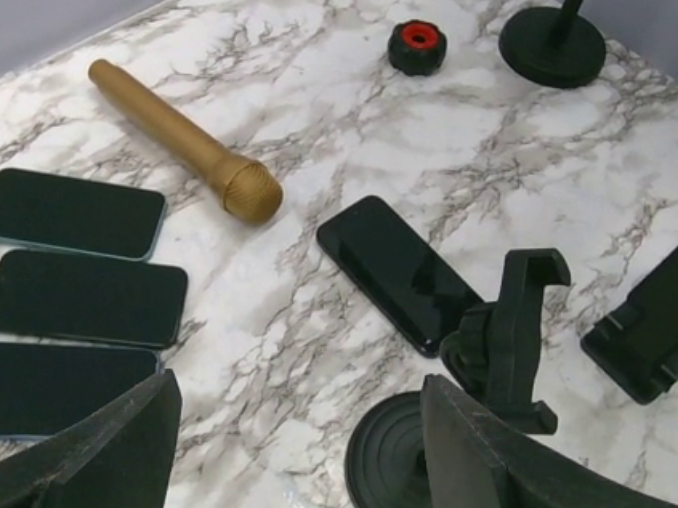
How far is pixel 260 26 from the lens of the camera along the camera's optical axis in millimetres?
679

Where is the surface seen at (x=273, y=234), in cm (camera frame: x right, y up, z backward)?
(-5.6, 1.6, -53.4)

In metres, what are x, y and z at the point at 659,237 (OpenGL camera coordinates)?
(0.288, 0.014, -0.570)

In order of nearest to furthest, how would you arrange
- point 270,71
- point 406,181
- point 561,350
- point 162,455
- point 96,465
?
point 96,465 → point 162,455 → point 561,350 → point 406,181 → point 270,71

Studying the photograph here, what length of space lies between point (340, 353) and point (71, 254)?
0.750 ft

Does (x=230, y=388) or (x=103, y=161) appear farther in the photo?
(x=103, y=161)

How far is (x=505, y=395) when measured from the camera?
251 millimetres

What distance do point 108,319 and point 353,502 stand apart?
0.226m

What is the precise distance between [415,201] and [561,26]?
0.876 feet

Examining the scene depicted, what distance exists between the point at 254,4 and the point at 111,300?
38.6 cm

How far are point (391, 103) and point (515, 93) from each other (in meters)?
0.130

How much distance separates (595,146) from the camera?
0.625 m

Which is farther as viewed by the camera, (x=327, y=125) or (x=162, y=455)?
(x=327, y=125)

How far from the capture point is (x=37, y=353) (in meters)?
0.446

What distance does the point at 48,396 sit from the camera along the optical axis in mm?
430

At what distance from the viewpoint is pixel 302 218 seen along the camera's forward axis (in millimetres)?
545

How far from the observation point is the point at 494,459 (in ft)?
0.299

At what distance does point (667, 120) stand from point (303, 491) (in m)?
0.521

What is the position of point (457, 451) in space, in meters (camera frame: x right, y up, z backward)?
(0.021, -0.034, -0.107)

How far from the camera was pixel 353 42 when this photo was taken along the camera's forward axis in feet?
2.225

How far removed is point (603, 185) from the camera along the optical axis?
59.8 centimetres

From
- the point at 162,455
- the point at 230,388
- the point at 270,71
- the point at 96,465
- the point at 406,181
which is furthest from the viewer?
the point at 270,71

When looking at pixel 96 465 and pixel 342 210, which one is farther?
pixel 342 210
